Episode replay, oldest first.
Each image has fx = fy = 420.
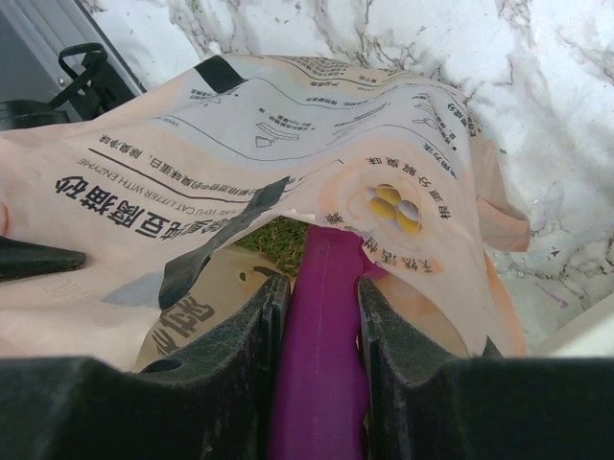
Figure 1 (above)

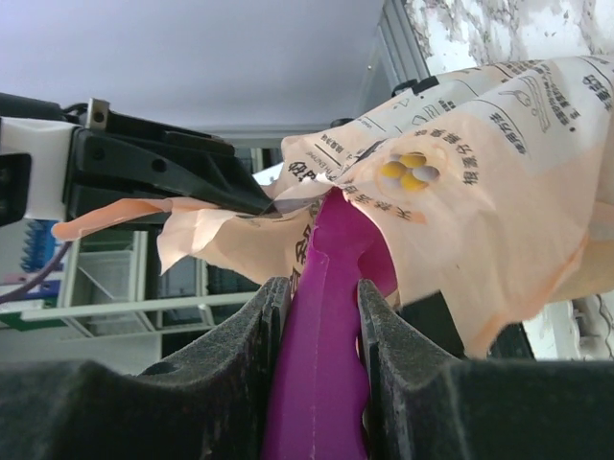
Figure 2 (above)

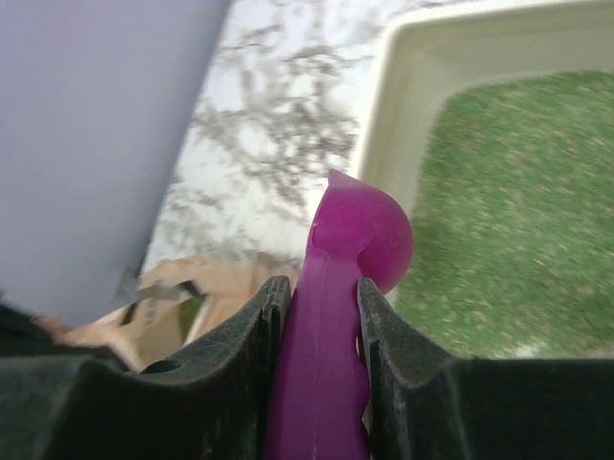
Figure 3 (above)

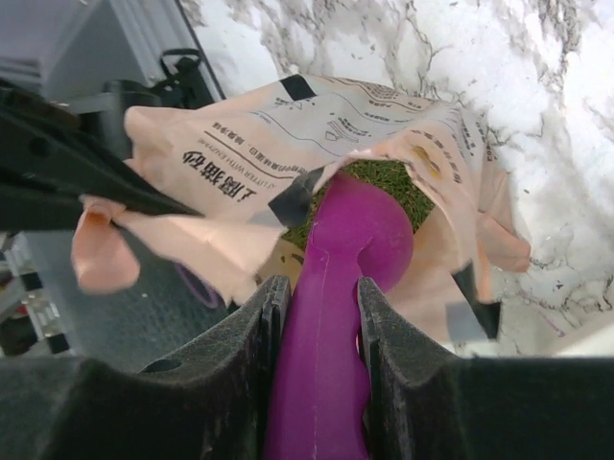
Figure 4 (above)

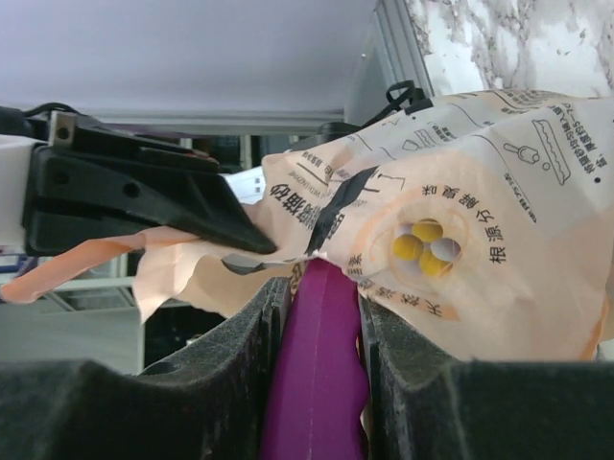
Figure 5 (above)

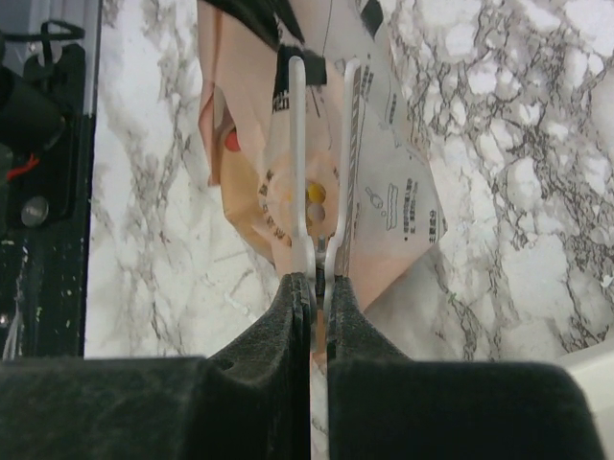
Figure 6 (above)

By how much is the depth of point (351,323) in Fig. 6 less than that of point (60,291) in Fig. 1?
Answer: 0.059 m
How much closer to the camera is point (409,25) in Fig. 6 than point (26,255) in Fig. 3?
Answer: 0.427 m
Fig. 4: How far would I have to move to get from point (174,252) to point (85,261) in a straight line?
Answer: 0.051 m
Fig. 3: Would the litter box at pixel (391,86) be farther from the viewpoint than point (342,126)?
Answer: no
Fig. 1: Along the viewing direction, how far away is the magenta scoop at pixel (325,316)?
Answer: 0.113 m
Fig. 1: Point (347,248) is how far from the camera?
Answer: 0.146 m
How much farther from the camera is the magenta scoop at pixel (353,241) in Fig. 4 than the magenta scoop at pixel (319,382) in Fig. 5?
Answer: 0.074 m
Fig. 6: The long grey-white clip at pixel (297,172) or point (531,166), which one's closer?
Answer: the long grey-white clip at pixel (297,172)
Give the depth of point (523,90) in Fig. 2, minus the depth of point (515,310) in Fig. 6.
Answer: -0.111 m
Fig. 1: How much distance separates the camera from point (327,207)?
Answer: 0.148 m
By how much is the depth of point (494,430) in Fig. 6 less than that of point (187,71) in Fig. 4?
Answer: 0.451 m
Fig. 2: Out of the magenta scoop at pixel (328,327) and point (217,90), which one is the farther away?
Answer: point (217,90)
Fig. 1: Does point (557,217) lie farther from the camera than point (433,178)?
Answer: yes
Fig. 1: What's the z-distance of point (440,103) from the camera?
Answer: 0.187 m
